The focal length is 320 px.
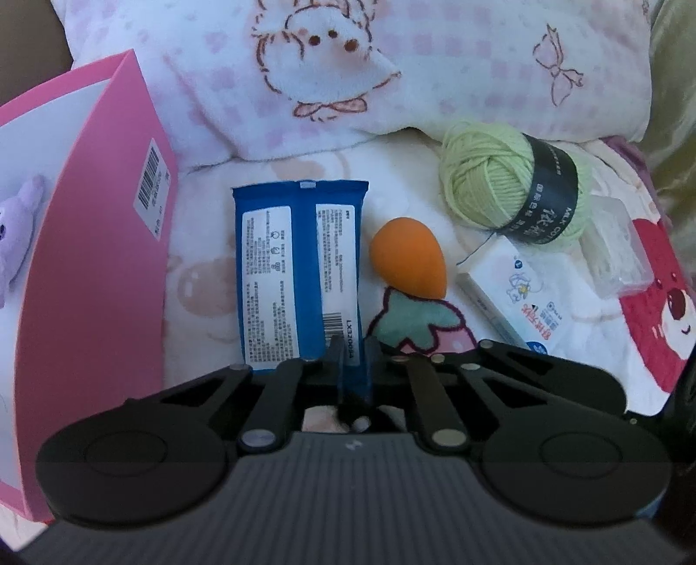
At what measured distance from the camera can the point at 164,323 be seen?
170 millimetres

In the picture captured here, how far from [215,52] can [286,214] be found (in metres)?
0.117

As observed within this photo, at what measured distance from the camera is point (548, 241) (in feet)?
0.641

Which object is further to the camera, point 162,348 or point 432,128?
point 432,128

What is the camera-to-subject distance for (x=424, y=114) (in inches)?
8.58

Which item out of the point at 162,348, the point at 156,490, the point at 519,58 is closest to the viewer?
the point at 156,490

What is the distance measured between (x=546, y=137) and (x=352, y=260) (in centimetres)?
24.1

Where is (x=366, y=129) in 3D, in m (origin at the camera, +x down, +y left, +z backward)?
(-0.100, -0.012, -0.220)

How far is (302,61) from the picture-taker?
177 mm

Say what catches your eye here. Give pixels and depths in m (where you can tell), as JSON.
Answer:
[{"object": "upright pink cardboard box", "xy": [100, 261], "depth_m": 0.104}, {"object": "pink-checked fleece pillow", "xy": [348, 78], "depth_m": 0.192}, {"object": "small white tissue pack", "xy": [531, 296], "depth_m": 0.180}, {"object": "orange egg-shaped makeup sponge", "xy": [409, 257], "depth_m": 0.175}, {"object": "clear plastic case", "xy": [618, 248]}, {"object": "black paper band", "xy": [550, 190]}]

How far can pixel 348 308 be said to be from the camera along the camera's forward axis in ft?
0.546

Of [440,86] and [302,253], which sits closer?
[302,253]

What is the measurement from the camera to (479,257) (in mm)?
189

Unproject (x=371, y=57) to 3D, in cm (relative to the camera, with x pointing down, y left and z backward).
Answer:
(-13.9, -1.4, -18.3)

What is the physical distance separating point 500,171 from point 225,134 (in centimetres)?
17.6

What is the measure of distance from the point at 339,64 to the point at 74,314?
200 mm

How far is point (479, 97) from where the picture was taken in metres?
0.219

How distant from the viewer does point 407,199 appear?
0.220 m
